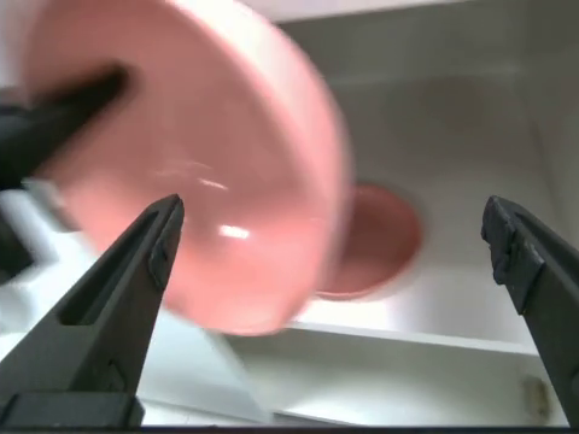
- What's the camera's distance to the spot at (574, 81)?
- 0.376 m
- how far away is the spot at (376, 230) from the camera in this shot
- 0.439 m
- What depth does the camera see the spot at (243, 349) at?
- 0.698 m
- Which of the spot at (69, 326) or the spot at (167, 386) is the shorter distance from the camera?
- The spot at (69, 326)
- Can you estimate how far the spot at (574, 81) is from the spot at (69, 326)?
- 0.470 m
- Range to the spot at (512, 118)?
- 0.527 m
